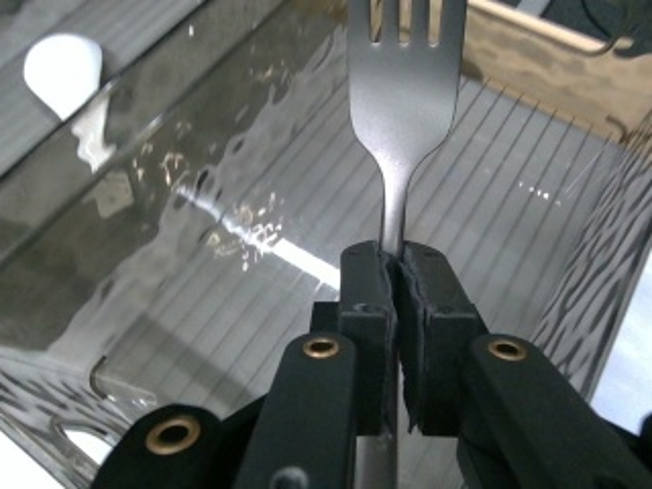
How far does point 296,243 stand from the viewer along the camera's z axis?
0.210 meters

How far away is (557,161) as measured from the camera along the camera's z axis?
22.5 cm

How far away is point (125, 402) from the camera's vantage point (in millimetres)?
185

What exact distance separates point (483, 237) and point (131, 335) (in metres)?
0.166

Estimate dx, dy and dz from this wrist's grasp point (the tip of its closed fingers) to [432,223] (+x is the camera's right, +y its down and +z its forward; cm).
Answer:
(3.8, -1.7, 10.0)

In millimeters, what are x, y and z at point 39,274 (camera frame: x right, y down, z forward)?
(-89, 9, 141)

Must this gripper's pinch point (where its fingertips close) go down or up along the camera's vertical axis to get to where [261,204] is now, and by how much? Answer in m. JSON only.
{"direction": "up", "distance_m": 0.026}

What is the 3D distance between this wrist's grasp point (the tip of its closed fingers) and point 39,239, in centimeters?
10.2

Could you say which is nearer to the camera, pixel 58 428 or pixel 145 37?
pixel 58 428

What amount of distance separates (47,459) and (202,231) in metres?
0.120

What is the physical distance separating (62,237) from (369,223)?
0.410 ft

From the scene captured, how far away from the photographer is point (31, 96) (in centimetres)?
25.6

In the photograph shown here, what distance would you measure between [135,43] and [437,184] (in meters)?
0.200

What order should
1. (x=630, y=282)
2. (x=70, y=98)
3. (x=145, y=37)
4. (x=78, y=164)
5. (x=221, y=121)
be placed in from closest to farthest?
(x=630, y=282), (x=78, y=164), (x=221, y=121), (x=70, y=98), (x=145, y=37)

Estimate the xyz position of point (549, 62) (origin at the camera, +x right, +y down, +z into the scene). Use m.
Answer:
(0.116, -0.095, 0.225)

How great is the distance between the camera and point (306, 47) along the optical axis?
8.28 inches

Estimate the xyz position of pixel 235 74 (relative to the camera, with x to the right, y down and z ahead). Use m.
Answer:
(-0.035, -0.066, 0.174)

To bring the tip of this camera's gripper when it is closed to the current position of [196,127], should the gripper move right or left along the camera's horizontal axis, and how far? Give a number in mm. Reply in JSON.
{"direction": "left", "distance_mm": 63}

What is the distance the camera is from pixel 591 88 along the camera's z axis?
22.2 centimetres

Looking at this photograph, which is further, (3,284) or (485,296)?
(485,296)

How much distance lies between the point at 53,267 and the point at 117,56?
0.174 m

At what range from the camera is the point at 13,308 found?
0.138 m

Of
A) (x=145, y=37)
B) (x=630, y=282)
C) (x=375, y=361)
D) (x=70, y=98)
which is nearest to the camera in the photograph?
(x=375, y=361)

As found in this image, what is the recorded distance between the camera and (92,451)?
0.126m

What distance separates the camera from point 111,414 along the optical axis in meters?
0.174

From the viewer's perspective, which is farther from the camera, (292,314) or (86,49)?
(86,49)

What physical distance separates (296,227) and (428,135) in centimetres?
11.5
